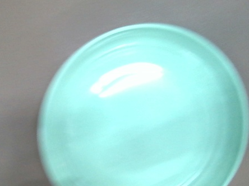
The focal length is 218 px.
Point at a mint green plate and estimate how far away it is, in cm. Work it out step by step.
Position in the image: (148, 119)
Endpoints: (52, 80), (241, 161)
Size in the image = √((241 - 52)² + (161 - 80)²) = 206 px
Actual size ≈ 20.4 cm
Depth = focal length × actual size / size in the image = 218 × 20.4 / 206 = 21.6 cm
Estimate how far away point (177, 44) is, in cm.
19.8
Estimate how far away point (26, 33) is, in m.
0.208
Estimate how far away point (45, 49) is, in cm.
21.1
